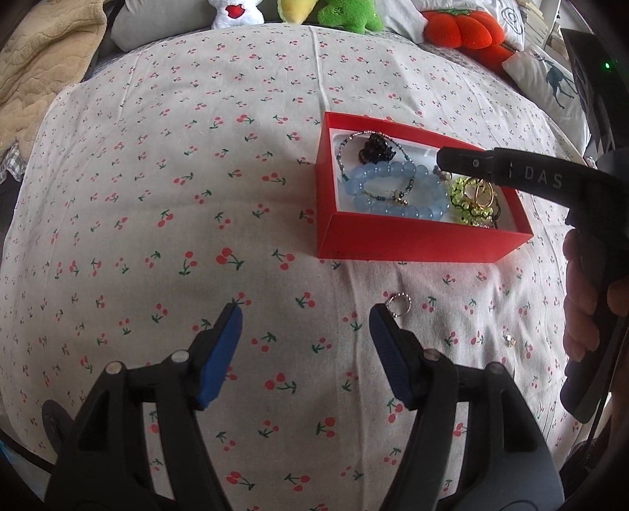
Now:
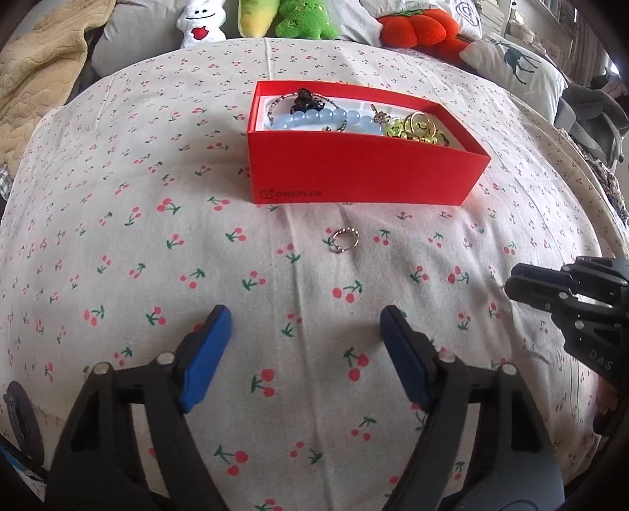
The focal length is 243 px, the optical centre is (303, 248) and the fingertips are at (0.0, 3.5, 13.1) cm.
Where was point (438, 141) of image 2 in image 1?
[493, 211]
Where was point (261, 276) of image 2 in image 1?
[328, 342]
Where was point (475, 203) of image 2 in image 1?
[507, 262]
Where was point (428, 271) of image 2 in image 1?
[458, 335]
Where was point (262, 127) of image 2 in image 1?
[338, 186]
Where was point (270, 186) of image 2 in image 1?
[338, 249]
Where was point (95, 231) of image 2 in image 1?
[141, 273]
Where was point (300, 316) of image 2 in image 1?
[357, 375]
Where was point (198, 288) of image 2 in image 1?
[270, 352]
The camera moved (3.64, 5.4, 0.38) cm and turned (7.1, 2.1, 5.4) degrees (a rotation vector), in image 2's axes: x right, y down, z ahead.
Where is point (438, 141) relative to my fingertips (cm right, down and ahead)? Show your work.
Same point in image 1: (493, 211)
Lens distortion: too large to triangulate
Estimated depth ~ 14.9 cm
Right of the camera ~ 10.2 cm
Down from the camera ~ -8.0 cm
From the fingertips = (right, down, depth) - fingertips = (10.2, -8.0, 14.9) - (0.0, 3.5, 13.1) = (10.2, -11.5, 1.8) cm
Between the fingers? no
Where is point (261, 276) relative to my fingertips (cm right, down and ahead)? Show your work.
Same point in image 1: (328, 342)
Lens distortion: small
Without the rotation = (328, 342) rotated by (-7.1, -2.1, -5.4) degrees = (331, 375)
Shift in y = 375 - 276 = 99 px
Pixels from centre = 375 - 248 = 127 px
Depth = (focal length * move down - pixels from centre * move ahead) / shift = (243 * 5.4 - 127 * 0.38) / 99 = (1312.2 - 48.26) / 99 = 1263.94 / 99 = 12.8 cm
Right of the camera = (x - centre x) * depth / focal length = (261 - 303) * 12.8 / 243 = -2.2 cm
Down from the camera = (y - centre y) * depth / focal length = (276 - 248) * 12.8 / 243 = 1.5 cm
From the fingertips = (right, down, depth) - fingertips = (-2.2, 1.5, 12.8) - (0.0, 3.5, 13.1) = (-2.2, -2.0, -0.3) cm
Between the fingers? no
